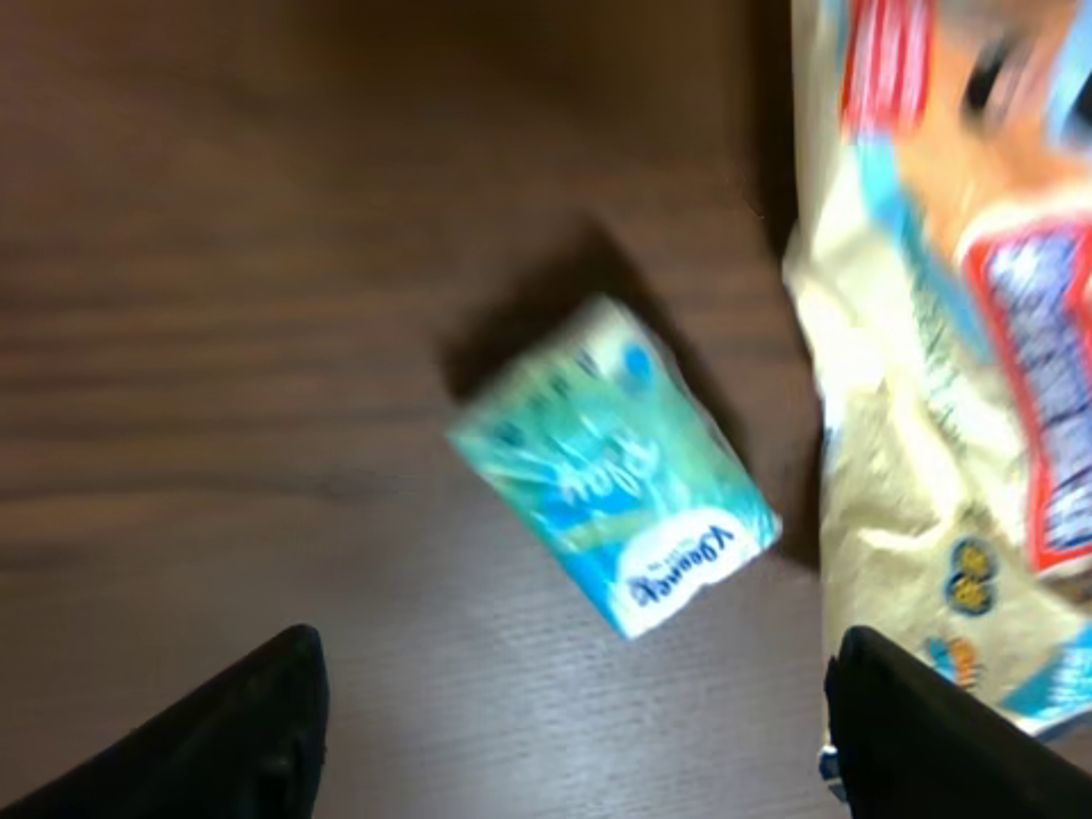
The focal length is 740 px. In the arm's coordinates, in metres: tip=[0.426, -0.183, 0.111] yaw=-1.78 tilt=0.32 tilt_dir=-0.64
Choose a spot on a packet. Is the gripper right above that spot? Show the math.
Packet: pixel (590, 440)
Where the gripper would land: (521, 497)
Error right in the picture ≈ 0.015 m
Error up in the picture ≈ 0.014 m
Picture right, in the arm's axes = (cos(yaw), sin(yaw)) = (cos(-1.78), sin(-1.78)) = (-0.208, -0.978)
Picture up, in the arm's axes = (-sin(yaw), cos(yaw)) = (0.978, -0.208)
Move = error right × picture right + error up × picture up = 0.015 × (-0.208, -0.978) + 0.014 × (0.978, -0.208) = (0.011, -0.018) m
Goal = tip + move = (0.426, -0.183) + (0.011, -0.018) = (0.437, -0.201) m
Length of the move = √(0.011² + (-0.018)²) = 0.021 m
Lined up (within 0.02 m)? 0.021 ≥ 0.02, so no
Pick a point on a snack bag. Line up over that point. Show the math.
Snack bag: pixel (1013, 123)
Where the gripper would land: (521, 497)
Error right in the picture ≈ 0.103 m
Error up in the picture ≈ 0.084 m
Picture right, in the arm's axes = (cos(yaw), sin(yaw)) = (cos(-1.78), sin(-1.78)) = (-0.208, -0.978)
Picture up, in the arm's axes = (-sin(yaw), cos(yaw)) = (0.978, -0.208)
Move = error right × picture right + error up × picture up = 0.103 × (-0.208, -0.978) + 0.084 × (0.978, -0.208) = (0.061, -0.118) m
Goal = tip + move = (0.426, -0.183) + (0.061, -0.118) = (0.487, -0.301) m
Length of the move = √(0.061² + (-0.118)²) = 0.133 m
Already lined up (within 0.02 m)? 0.133 ≥ 0.02, so no
